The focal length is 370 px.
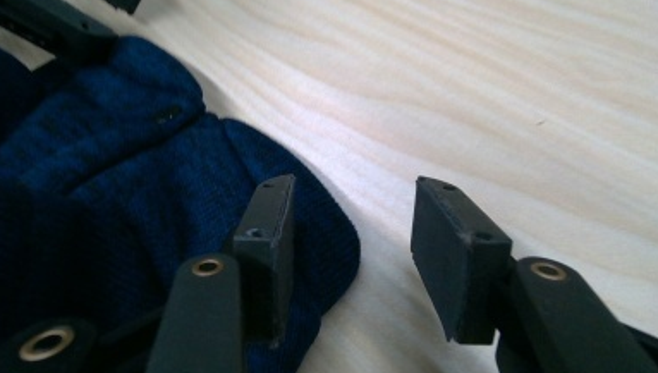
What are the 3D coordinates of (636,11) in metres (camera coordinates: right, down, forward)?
(0.129, -0.074, 0.158)

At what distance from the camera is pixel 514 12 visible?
0.167m

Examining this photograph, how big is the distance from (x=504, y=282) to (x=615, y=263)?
6.9cm

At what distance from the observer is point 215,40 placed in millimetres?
186

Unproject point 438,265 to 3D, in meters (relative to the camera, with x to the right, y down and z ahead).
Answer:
(0.024, 0.017, 0.083)

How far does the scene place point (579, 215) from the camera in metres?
0.121

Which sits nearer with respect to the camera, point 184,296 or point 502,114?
point 184,296

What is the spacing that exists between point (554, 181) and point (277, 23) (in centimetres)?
14.2

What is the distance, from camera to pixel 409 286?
118 mm

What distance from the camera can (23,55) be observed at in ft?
0.643

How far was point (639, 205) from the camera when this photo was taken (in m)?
0.120

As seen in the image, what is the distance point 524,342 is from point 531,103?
109mm

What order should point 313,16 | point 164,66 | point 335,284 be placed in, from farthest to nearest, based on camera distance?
point 313,16 > point 164,66 > point 335,284

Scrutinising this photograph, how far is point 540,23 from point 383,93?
0.076 m

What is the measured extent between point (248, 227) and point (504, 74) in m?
0.128

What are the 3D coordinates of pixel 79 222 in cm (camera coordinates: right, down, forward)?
(-6.3, 0.9, 9.2)

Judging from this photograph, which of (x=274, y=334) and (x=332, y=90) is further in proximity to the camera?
(x=332, y=90)

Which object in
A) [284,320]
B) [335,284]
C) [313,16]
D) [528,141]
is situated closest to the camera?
[284,320]

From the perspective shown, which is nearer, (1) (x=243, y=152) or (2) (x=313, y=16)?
(1) (x=243, y=152)

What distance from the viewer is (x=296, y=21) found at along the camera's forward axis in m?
0.184

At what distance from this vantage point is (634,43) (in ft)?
0.493

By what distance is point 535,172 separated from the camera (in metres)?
0.130
